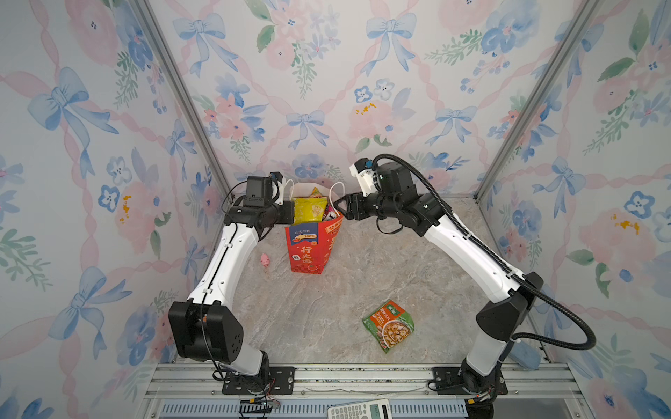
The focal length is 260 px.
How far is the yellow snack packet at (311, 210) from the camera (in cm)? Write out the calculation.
Real size ~ 8.8 cm
Opposite edges: (311, 197), (311, 223)
Apparent size = 223 - 197 = 26 px
Distance = focal length * real size / apparent size = 260 * 8.8 / 26 = 88.0 cm
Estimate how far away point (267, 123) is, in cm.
99.4
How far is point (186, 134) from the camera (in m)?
0.938
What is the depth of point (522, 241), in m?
0.980
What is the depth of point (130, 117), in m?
0.674
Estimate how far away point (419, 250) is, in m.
1.050
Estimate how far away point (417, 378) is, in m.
0.768
